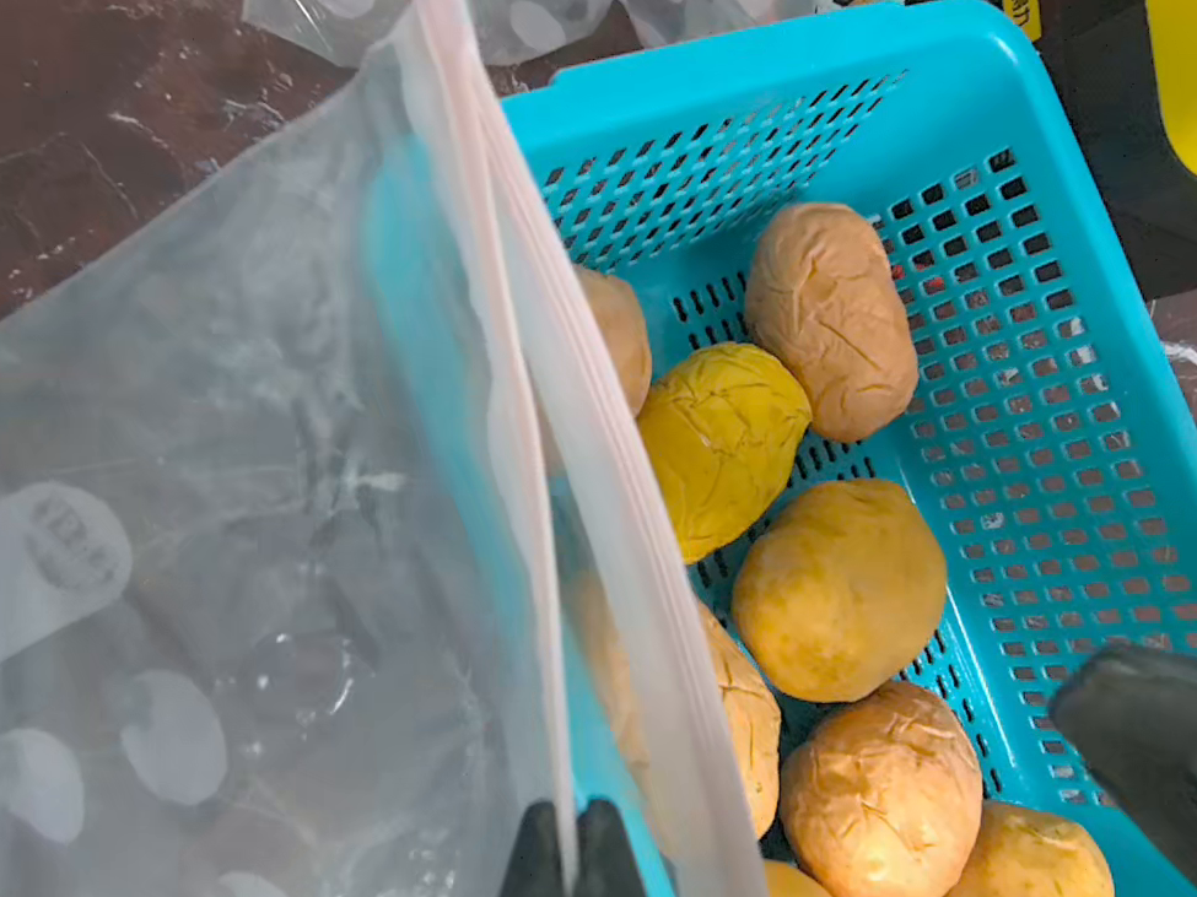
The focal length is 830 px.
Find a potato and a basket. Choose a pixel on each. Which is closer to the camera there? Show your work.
Potato: pixel (885, 769), depth ≈ 26.7 cm
Basket: pixel (885, 109), depth ≈ 31.0 cm
Compare the depths: 26.7 < 31.0
Closer to the camera: potato
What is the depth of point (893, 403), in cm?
31.0
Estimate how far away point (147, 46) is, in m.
0.27
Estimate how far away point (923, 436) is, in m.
0.36
